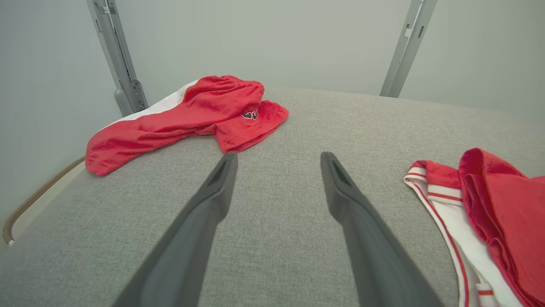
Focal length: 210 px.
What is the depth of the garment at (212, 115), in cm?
31.7
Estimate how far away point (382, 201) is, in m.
0.227
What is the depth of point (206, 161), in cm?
26.5
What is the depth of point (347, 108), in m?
0.398
